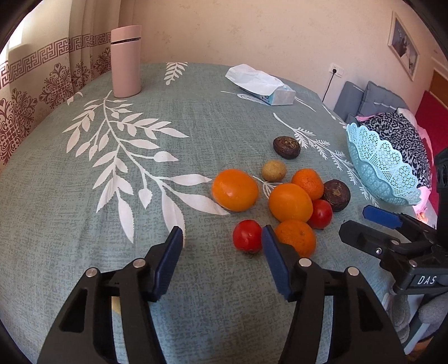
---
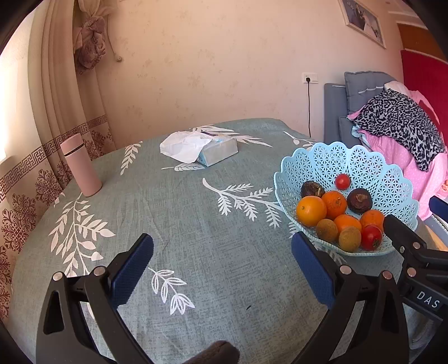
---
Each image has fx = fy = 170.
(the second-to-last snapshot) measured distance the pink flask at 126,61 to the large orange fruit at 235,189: 13.0 in
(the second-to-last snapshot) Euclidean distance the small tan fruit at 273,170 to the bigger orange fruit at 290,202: 2.0 in
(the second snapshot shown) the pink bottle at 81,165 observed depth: 12.6 in
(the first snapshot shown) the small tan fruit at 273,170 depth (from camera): 7.1 in
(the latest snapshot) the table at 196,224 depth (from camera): 9.5 in
